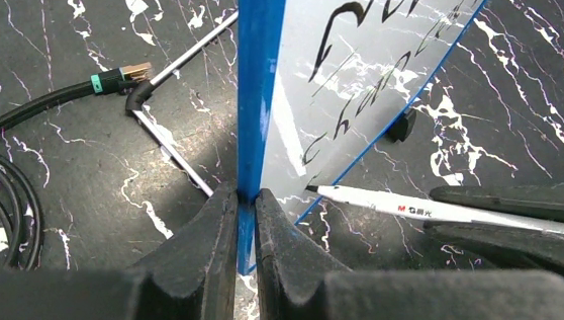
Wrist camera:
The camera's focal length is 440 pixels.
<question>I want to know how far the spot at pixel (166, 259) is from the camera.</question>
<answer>8.1 centimeters</answer>
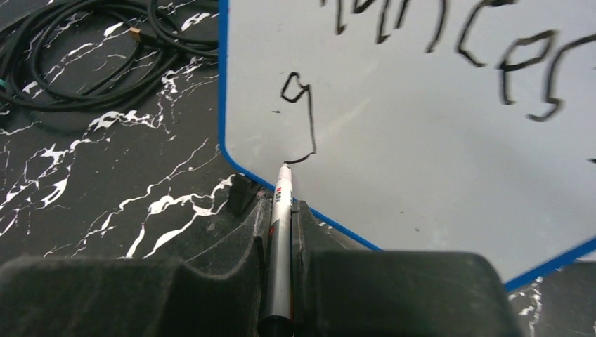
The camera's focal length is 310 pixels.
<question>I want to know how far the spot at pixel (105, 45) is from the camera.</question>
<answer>32.3 centimeters</answer>
